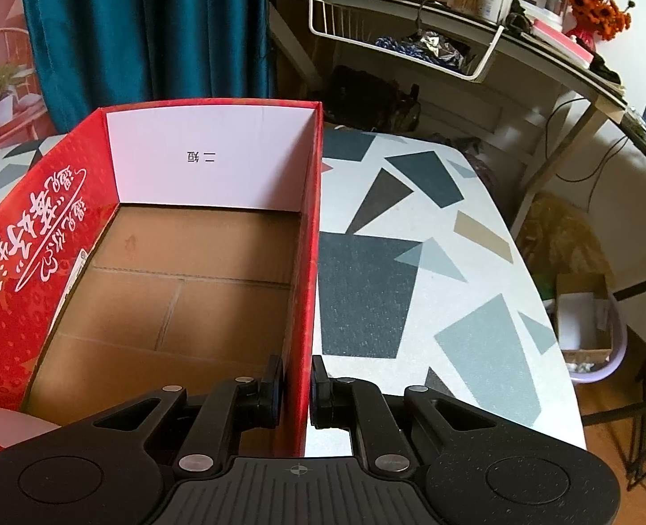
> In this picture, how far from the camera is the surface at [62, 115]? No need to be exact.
463 mm
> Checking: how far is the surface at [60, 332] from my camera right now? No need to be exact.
221 mm
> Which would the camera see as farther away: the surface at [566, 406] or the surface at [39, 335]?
the surface at [566, 406]
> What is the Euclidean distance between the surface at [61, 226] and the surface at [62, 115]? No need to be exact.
454 mm
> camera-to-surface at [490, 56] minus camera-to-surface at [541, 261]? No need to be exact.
-376 mm
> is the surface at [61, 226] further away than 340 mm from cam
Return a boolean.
false
